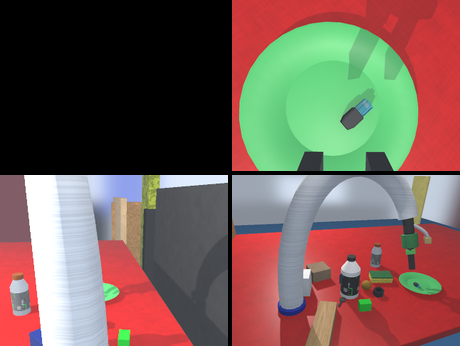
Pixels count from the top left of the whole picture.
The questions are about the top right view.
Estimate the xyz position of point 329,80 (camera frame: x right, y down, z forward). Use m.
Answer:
(-0.017, -0.006, 0.179)

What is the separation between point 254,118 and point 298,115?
3.9 cm

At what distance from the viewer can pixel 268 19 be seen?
180 mm

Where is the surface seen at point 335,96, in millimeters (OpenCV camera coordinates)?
(-11, 12, 178)

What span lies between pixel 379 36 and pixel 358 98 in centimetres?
7.8

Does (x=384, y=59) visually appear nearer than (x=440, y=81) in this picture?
Yes

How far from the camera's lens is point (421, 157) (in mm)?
191

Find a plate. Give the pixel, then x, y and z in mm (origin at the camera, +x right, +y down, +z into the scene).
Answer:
(318, 95), at (-28, 10, 175)

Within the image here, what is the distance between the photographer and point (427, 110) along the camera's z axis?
0.201 m

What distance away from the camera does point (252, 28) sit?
17.6 cm

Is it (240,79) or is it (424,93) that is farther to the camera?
(424,93)

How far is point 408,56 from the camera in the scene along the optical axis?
20.7 cm

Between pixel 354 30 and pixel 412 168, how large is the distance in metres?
0.157

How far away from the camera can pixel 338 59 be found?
0.604ft

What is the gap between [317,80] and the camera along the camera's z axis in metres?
0.177

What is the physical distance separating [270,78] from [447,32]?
21.6 cm

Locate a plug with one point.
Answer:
[356,114]

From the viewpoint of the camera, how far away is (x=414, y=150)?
191 millimetres
